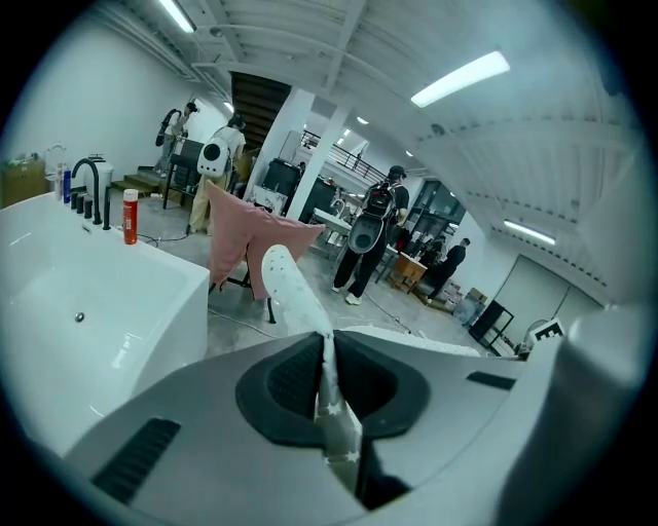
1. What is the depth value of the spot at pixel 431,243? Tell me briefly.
Looking through the camera, the spot at pixel 431,243 is about 394.8cm away.
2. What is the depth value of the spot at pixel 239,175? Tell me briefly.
Looking through the camera, the spot at pixel 239,175 is about 203.3cm away.
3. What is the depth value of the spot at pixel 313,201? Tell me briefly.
Looking through the camera, the spot at pixel 313,201 is about 272.1cm away.
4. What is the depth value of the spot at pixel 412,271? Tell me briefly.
Looking through the camera, the spot at pixel 412,271 is about 313.9cm away.
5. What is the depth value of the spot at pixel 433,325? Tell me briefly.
Looking through the camera, the spot at pixel 433,325 is about 243.6cm away.
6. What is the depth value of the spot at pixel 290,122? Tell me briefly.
Looking through the camera, the spot at pixel 290,122 is about 250.4cm away.
